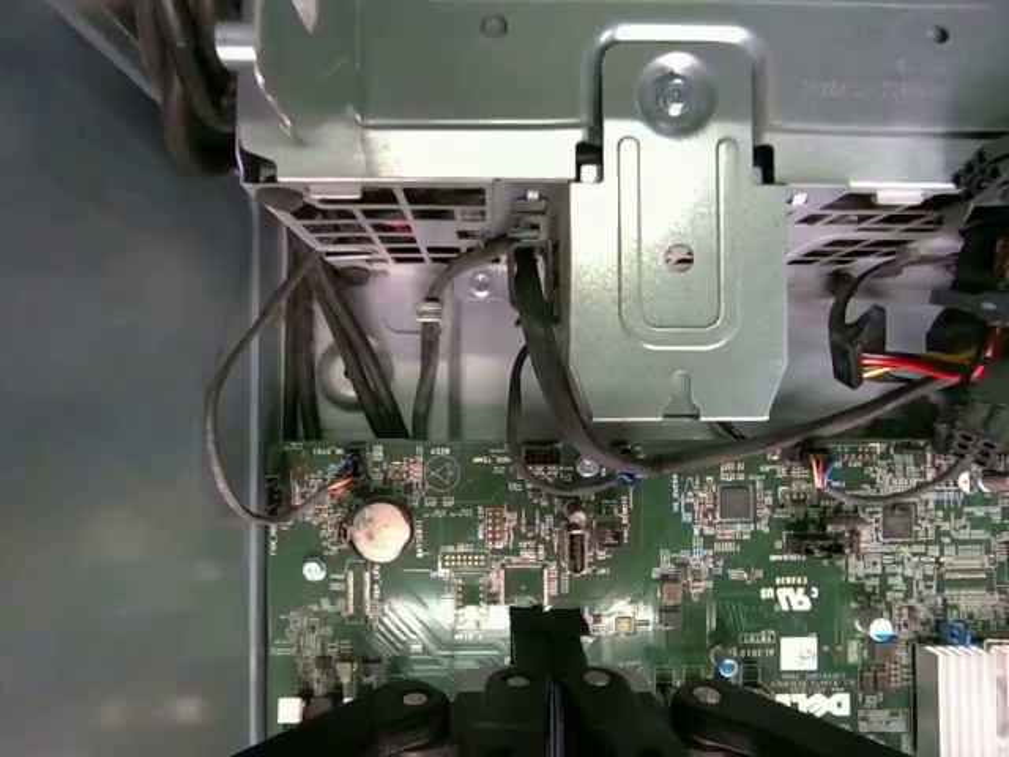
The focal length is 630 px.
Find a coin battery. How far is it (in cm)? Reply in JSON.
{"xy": [376, 532], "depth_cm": 20.8}
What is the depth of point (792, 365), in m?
0.233
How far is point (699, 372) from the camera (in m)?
0.135
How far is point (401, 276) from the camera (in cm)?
23.3
